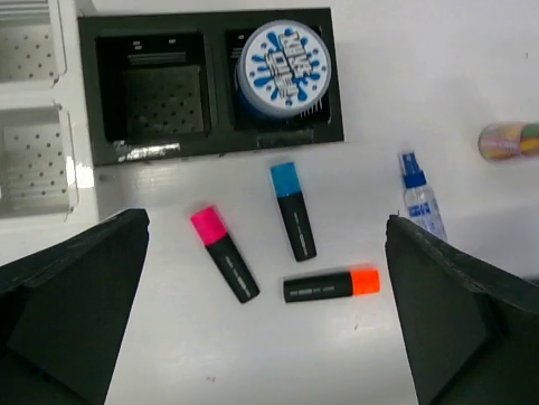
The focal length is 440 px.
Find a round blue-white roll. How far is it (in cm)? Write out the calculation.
Position in the image: (285, 62)
Edges: (284, 20), (284, 118)
Span in the image = 118 - 20 = 98 px
True span ~ 6.6 cm
Distance = focal length * true span / span in the image = 440 * 6.6 / 98 = 29.6 cm
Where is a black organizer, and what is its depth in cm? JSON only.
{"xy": [163, 99], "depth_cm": 41.8}
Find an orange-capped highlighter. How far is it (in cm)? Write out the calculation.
Position in the image: (355, 281)
Edges: (284, 292), (380, 279)
Span in the image = sqrt((380 - 284)**2 + (292 - 279)**2) = 97 px
True span ~ 10.5 cm
Distance = focal length * true span / span in the image = 440 * 10.5 / 97 = 47.6 cm
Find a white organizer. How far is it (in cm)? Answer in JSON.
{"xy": [9, 160], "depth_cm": 39.2}
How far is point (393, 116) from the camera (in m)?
0.496
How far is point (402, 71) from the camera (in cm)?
49.8
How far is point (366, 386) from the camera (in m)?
0.488
